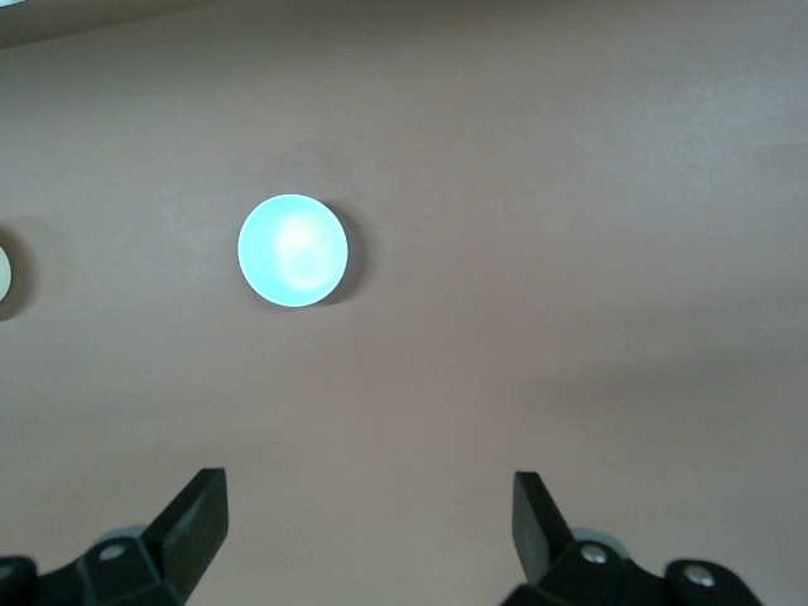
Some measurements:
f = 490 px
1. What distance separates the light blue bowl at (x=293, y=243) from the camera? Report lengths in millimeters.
560 mm
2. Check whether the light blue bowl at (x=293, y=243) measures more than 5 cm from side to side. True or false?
True
